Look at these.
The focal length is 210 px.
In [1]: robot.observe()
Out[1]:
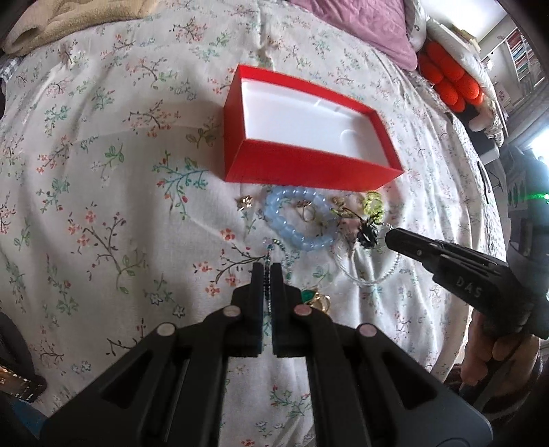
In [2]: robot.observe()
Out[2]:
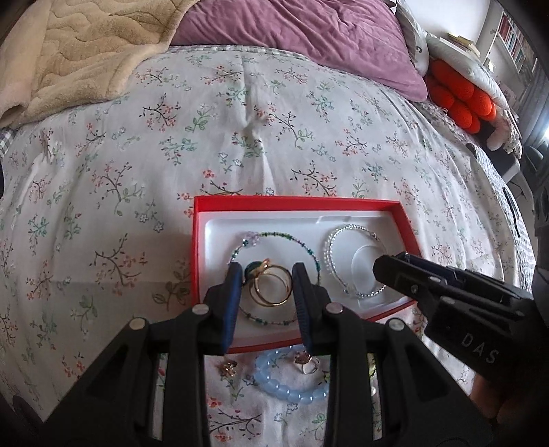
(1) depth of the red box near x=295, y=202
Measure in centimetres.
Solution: Approximately 14.7 centimeters.
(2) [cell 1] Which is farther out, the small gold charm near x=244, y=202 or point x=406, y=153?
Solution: Point x=406, y=153.
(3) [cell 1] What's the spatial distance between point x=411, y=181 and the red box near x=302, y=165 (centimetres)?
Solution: Approximately 24.5 centimeters.
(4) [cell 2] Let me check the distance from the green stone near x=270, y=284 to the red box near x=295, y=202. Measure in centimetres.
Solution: Approximately 5.8 centimeters.
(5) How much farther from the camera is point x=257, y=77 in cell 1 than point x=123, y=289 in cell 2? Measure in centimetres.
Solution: 3.7 centimeters.
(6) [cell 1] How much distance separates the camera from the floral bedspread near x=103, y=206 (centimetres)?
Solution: Approximately 13.2 centimeters.
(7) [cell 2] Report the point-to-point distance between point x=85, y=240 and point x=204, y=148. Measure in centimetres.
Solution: Approximately 15.7 centimeters.
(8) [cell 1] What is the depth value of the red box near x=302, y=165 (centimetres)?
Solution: Approximately 16.3 centimeters.
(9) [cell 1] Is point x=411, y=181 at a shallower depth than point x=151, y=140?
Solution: No.
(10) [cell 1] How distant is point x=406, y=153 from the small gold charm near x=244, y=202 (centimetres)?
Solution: Approximately 32.1 centimeters.
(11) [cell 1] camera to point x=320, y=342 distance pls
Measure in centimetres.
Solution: Approximately 6.2 centimeters.
